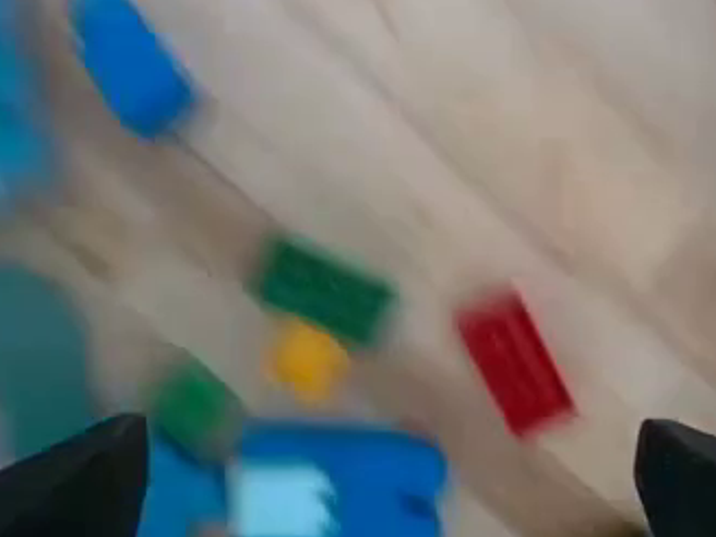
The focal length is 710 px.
Measure the width of the green brick at [313, 287] from the image. In centimeters, please. Tell me briefly. Width-wise, the green brick at [313, 287] comes in at 3.0 centimetres.
Please estimate the real-world length of the green brick at [313, 287], taking its longest visible dimension. In centimeters, please. Answer in a sentence. Judging from the image, the green brick at [313, 287] is about 5.9 centimetres long.
how far away is the green brick at [313, 287] from the camera in this shot
In centimeters, please. Answer in a sentence. The distance from the camera to the green brick at [313, 287] is 32.6 centimetres.
Please give distance of the yellow brick at [308, 365] from the green brick at [313, 287]. In centimeters, please. Answer in a sentence. The vector from the yellow brick at [308, 365] to the green brick at [313, 287] has a length of 3.8 centimetres.
